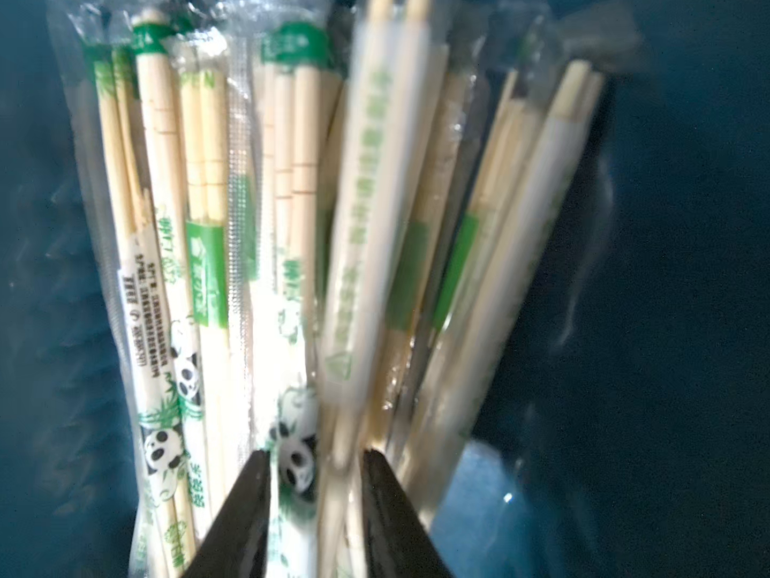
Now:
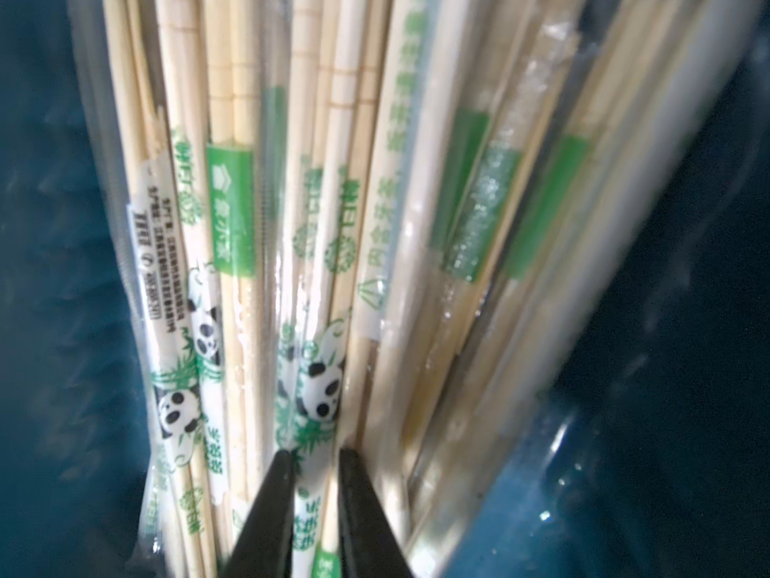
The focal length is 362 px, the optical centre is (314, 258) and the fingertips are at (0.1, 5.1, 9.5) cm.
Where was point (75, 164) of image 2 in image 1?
[76, 234]
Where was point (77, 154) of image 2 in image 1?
[77, 226]
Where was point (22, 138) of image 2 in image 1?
[31, 213]
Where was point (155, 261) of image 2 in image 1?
[141, 316]
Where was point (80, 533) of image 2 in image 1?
[72, 567]
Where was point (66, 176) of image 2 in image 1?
[69, 243]
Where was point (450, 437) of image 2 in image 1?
[399, 468]
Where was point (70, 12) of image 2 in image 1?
[73, 123]
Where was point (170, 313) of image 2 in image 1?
[154, 360]
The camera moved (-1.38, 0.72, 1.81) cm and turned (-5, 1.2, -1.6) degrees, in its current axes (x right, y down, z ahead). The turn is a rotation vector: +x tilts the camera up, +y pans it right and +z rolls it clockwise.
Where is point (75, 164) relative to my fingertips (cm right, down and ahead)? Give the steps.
In image 1: (76, 234)
Lens distortion: small, but non-square pixels can throw off triangulation
Estimated depth ≈ 9.5 cm
Right of the camera ≈ -6.2 cm
Down from the camera ≈ -2.3 cm
Offset = (right, down, depth) - fingertips = (-6.2, -2.3, 9.5) - (0.1, 5.1, 9.5) = (-6.3, -7.4, 0.0) cm
If I closed now, would that point be between the fingertips? no
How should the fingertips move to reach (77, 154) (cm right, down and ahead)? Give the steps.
In image 1: (77, 226)
Lens distortion: small, but non-square pixels can throw off triangulation
Estimated depth ≈ 9.4 cm
Right of the camera ≈ -6.2 cm
Down from the camera ≈ -2.5 cm
Offset = (right, down, depth) - fingertips = (-6.2, -2.5, 9.4) - (0.1, 5.1, 9.5) = (-6.3, -7.6, -0.1) cm
If I closed now, would that point be between the fingertips? no
